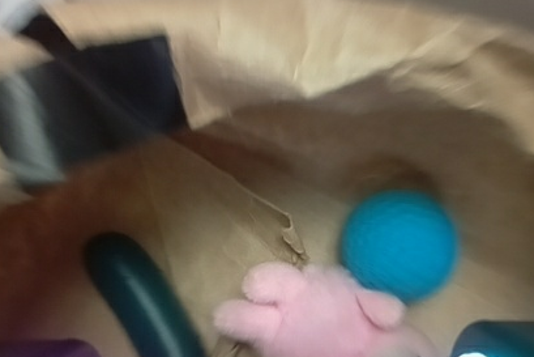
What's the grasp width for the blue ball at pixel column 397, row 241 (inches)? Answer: approx. 1.5 inches
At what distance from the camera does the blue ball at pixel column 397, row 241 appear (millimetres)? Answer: approx. 142 millimetres
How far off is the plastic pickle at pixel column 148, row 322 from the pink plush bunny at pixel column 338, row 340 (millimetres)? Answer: approx. 66 millimetres
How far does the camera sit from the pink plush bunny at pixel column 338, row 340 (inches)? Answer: approx. 5.4 inches
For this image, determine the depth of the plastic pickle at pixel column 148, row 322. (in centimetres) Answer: approx. 15.1 centimetres
